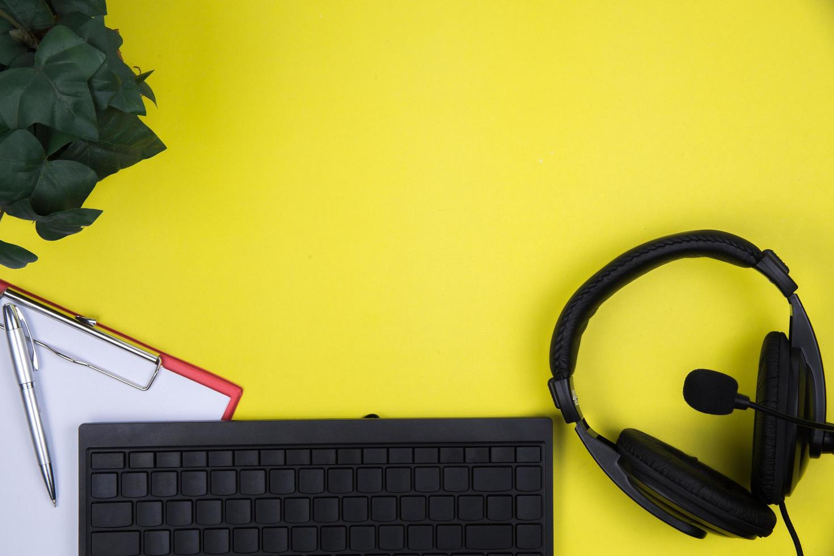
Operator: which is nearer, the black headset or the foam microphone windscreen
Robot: The foam microphone windscreen.
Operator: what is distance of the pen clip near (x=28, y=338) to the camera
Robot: Around 19.0in.
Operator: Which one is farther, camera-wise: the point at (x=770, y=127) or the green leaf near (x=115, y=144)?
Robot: The point at (x=770, y=127).
